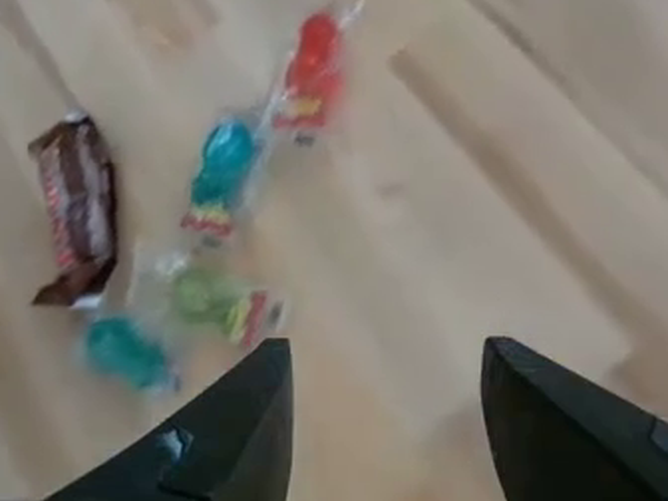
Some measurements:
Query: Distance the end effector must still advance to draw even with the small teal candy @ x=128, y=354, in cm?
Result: About 15.7 cm
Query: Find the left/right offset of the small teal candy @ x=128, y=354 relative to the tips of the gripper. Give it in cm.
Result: Left 10.6 cm
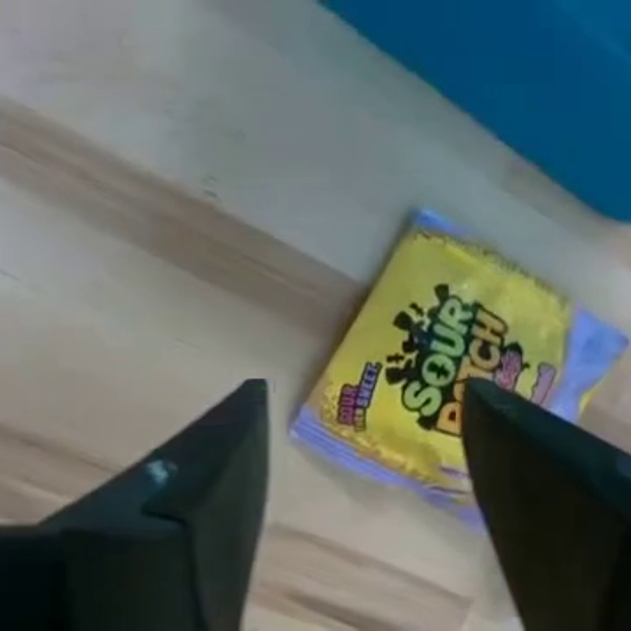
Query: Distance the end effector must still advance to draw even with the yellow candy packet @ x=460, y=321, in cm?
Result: About 5.4 cm
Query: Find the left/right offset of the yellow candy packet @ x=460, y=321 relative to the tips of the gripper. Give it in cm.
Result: Right 2.6 cm
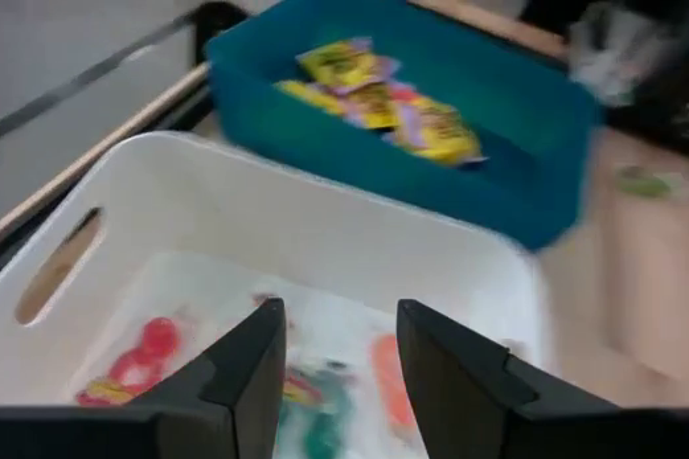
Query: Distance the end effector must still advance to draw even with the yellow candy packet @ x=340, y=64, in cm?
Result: About 31.7 cm
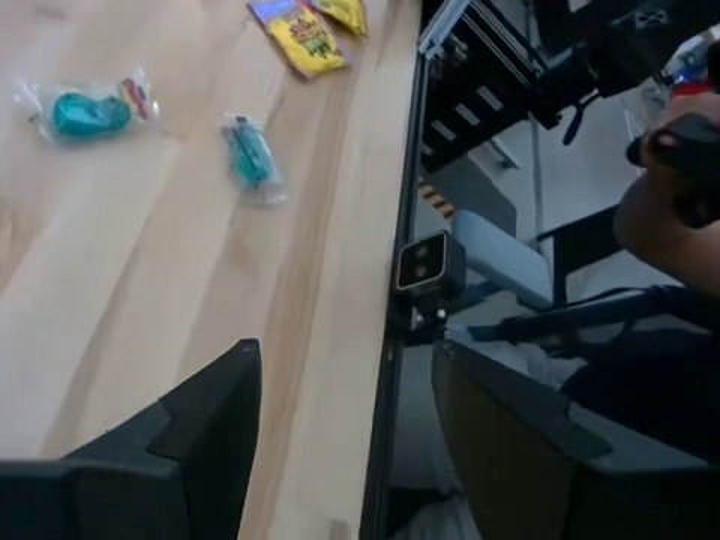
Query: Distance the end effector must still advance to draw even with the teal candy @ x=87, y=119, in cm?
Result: About 17.7 cm
